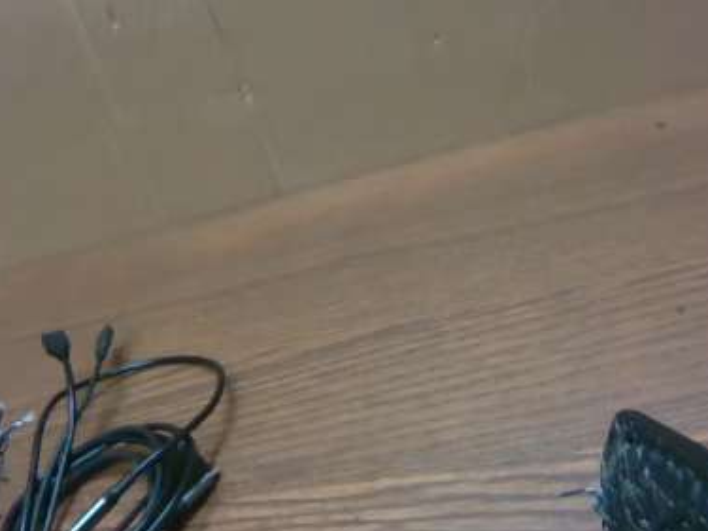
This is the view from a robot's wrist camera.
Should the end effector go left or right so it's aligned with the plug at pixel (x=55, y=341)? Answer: left
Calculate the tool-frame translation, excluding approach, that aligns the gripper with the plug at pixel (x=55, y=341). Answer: It's 18.6 cm to the left and 19.7 cm down in the gripper's frame.
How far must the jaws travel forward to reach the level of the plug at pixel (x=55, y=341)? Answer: The plug at pixel (x=55, y=341) is 29.4 cm ahead.
